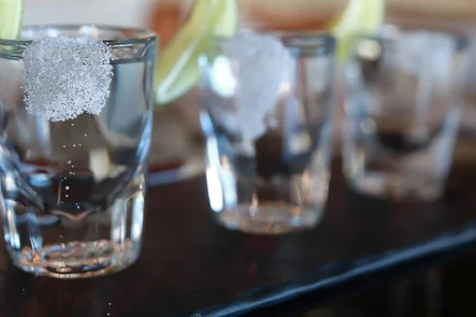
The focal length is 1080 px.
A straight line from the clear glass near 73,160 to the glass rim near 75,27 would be 0.049 m long.
